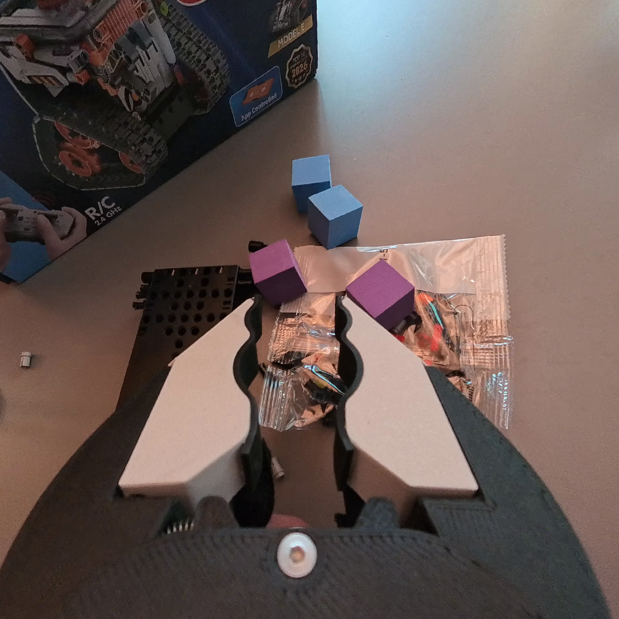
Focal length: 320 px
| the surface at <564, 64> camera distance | 272 mm. |
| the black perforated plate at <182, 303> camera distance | 187 mm. |
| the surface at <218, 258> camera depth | 231 mm. |
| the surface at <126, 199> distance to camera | 261 mm. |
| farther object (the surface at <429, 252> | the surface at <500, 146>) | The surface at <500, 146>. |
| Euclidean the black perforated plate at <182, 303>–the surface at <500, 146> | 246 mm. |
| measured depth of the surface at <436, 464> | 65 mm. |
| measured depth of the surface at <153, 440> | 68 mm. |
